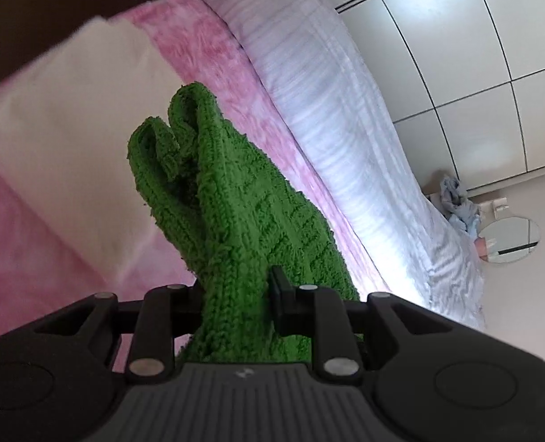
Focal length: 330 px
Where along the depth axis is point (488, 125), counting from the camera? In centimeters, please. 169.4 centimeters
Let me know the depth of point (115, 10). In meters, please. 0.976 meters
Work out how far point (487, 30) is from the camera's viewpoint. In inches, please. 51.4 inches
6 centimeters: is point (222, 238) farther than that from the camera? yes
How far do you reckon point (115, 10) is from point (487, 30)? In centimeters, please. 184.8 centimeters
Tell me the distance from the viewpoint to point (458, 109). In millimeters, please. 1704 millimeters
